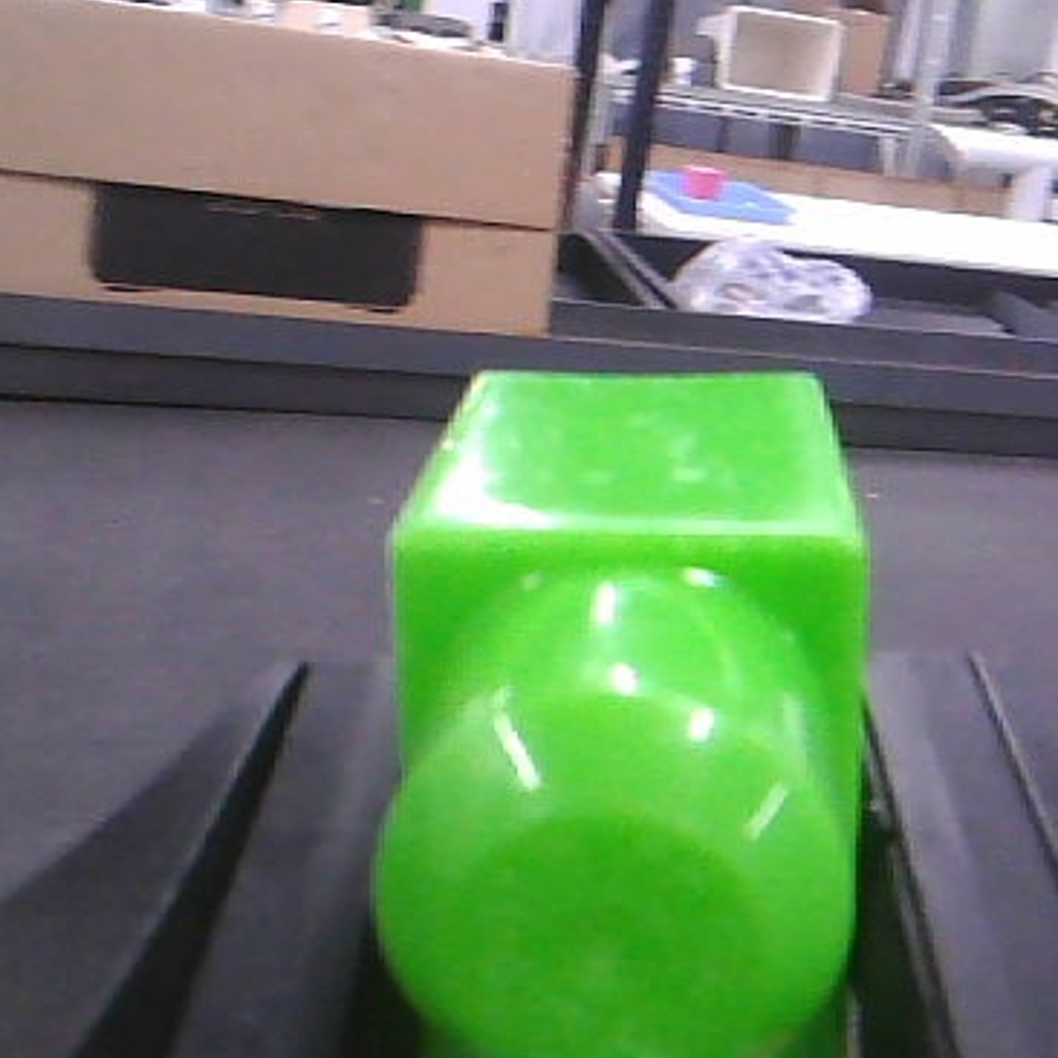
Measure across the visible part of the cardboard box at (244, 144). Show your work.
Physical size ≈ 20.7 cm
Opposite edges: (228, 307), (256, 23)
Size in the image = √((256 - 228)² + (307 - 23)²) = 285 px
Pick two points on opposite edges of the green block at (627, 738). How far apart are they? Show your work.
Physical size ≈ 3.1 cm
Opposite edges: (402, 730), (858, 747)
Size in the image = √((858 - 402)² + (747 - 730)²) = 456 px
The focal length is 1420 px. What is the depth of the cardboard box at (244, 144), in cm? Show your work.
Distance from the camera = focal length · physical size / size in the image = 1420 · 20.7 / 285 = 103.1 cm
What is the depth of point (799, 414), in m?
0.126
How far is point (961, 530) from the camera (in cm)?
105.0
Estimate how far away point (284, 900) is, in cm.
9.2
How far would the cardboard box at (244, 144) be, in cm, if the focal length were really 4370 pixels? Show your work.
Distance from the camera = focal length · physical size / size in the image = 4370 · 20.7 / 285 = 317.4 cm
